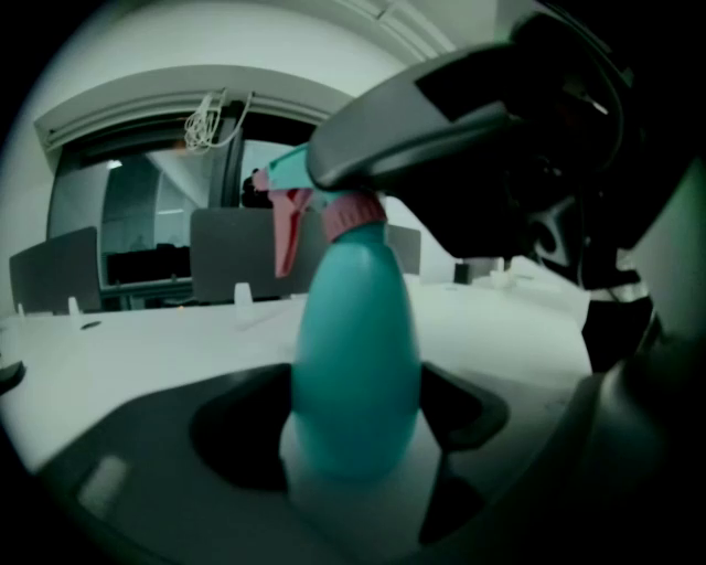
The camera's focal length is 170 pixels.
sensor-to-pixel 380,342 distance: 2.5 in
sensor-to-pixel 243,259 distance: 14.9 in
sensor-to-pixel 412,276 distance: 15.9 in
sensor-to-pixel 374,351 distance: 2.4 in
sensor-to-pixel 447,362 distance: 7.2 in
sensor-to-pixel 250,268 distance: 15.3 in
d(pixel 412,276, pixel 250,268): 16.2 in
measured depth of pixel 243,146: 26.4 in
